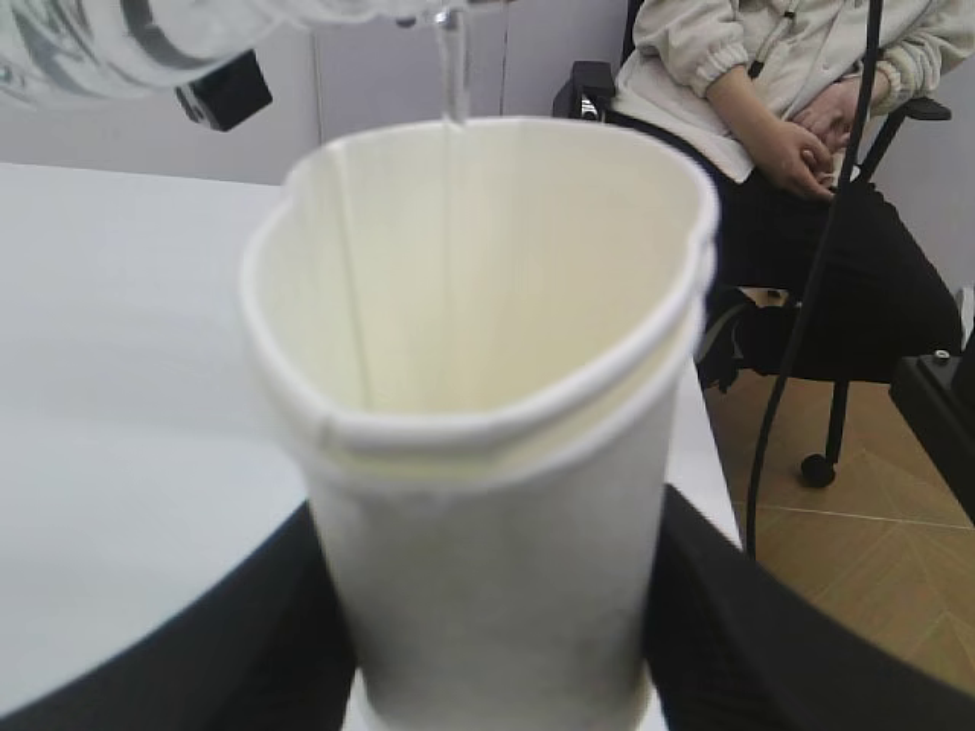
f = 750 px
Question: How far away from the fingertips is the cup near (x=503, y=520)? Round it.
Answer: 0.05 metres

